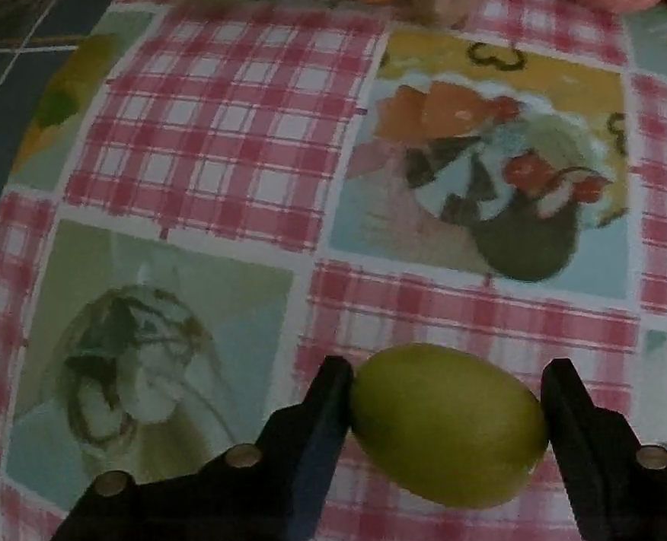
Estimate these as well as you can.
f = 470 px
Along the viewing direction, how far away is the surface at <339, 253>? 6.5in.
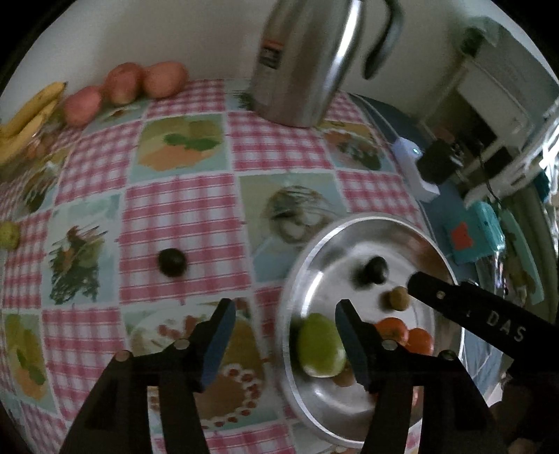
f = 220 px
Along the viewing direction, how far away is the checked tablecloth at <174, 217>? 7.2in.
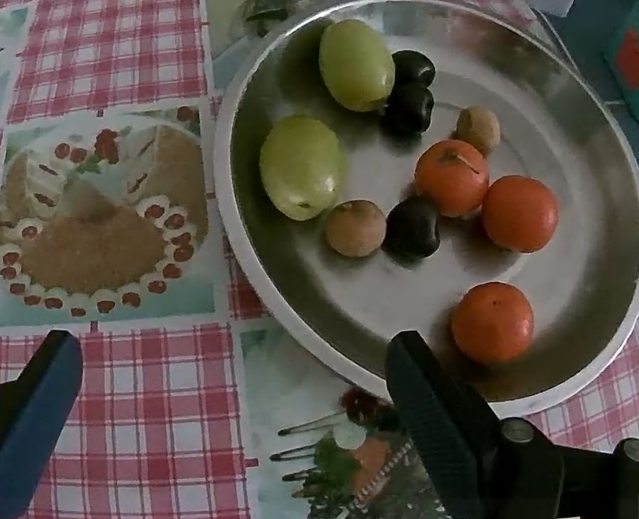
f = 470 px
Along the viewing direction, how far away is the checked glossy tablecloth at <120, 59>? 9.4in.
